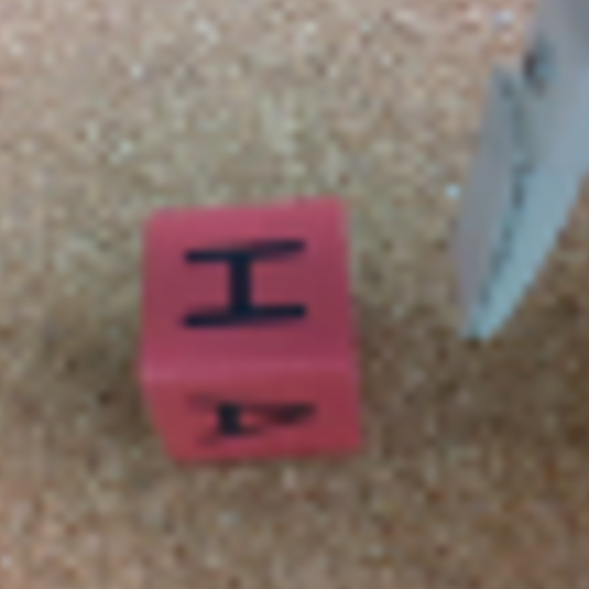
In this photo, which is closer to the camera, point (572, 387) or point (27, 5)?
point (572, 387)

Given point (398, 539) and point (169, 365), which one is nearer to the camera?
point (169, 365)

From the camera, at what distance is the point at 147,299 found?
0.623 feet

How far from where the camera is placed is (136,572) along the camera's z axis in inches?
8.01

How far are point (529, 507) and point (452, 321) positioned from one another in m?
0.040

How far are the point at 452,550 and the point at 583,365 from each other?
0.148 ft

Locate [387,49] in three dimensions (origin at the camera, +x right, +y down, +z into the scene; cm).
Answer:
(2.2, -5.7, 26.8)

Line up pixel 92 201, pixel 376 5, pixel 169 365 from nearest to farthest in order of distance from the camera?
pixel 169 365, pixel 92 201, pixel 376 5

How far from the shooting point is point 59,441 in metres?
0.218

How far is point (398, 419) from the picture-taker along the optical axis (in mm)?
217

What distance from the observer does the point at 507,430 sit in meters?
0.214

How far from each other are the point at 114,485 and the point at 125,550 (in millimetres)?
13

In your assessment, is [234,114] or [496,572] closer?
[496,572]

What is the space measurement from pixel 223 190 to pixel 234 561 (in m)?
0.083

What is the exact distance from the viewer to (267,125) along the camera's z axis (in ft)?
0.845

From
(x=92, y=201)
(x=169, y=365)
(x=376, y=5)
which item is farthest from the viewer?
(x=376, y=5)

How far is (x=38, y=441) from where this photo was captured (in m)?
0.219

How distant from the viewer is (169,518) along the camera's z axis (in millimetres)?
209

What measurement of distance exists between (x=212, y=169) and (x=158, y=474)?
73 mm

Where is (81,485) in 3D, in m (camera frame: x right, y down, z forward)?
(-0.040, 0.036, 0.213)

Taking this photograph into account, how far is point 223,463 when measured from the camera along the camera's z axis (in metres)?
0.214

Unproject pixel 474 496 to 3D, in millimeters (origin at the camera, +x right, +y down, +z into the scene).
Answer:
(32, 36, 208)
